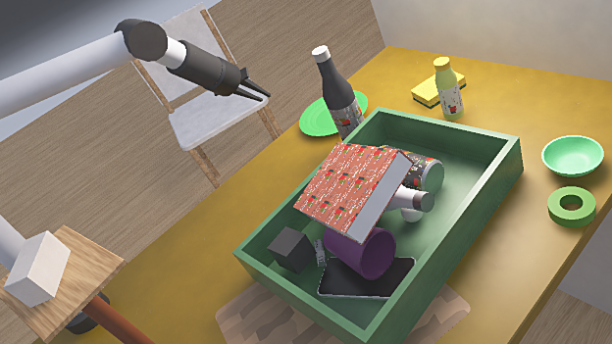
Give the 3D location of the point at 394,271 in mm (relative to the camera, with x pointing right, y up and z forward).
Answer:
(135, -152, 707)

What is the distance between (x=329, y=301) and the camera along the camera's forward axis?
72.8cm

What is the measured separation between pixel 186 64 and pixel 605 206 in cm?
70.2

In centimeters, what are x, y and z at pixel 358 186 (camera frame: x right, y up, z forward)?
(7.6, -2.1, 67.3)

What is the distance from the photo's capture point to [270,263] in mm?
834

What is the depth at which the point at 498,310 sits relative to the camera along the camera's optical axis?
1.995 feet

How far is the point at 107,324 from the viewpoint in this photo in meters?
0.65

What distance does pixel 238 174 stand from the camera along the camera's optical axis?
108.5cm

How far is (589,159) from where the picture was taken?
28.08 inches

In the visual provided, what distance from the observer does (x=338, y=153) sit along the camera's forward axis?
2.611ft

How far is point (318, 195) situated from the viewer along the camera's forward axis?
29.94 inches

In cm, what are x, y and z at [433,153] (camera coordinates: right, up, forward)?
(24.2, 3.6, 87.4)

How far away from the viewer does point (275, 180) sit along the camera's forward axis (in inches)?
39.93

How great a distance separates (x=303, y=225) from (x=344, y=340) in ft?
0.84

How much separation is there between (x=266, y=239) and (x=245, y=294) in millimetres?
98

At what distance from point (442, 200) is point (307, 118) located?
0.45 meters
